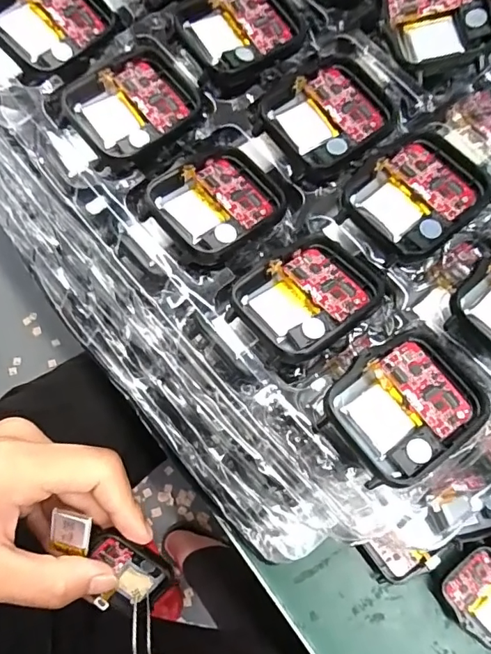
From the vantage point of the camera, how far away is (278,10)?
0.669ft

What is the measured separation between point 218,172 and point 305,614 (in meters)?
0.22

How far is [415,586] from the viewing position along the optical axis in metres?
0.24

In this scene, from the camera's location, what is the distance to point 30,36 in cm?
19.4

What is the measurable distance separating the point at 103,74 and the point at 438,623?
0.960 ft

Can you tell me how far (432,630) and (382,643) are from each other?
2.7 centimetres

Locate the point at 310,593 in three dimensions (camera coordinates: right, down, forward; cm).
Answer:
(3.4, 14.2, 24.2)

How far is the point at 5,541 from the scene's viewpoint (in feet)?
0.66

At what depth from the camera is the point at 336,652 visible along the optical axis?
9.17 inches

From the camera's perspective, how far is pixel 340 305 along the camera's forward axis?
0.16m

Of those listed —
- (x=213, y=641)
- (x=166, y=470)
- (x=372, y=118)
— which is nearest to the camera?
(x=372, y=118)

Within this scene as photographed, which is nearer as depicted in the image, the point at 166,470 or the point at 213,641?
the point at 213,641

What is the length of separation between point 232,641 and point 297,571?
11.80 inches

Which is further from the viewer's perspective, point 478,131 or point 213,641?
point 213,641

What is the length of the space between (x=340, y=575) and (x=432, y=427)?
140 millimetres

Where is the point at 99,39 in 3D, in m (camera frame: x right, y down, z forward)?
(-0.058, -0.110, 0.202)

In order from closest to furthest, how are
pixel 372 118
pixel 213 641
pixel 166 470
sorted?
pixel 372 118, pixel 213 641, pixel 166 470

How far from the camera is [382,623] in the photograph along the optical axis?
0.24 metres

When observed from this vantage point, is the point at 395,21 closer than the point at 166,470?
Yes

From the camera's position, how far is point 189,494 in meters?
0.92

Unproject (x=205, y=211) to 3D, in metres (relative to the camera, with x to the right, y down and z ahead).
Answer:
(-0.015, -0.039, 0.177)

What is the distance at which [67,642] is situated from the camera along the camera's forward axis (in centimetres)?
30.5

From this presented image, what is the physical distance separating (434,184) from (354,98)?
0.05 metres
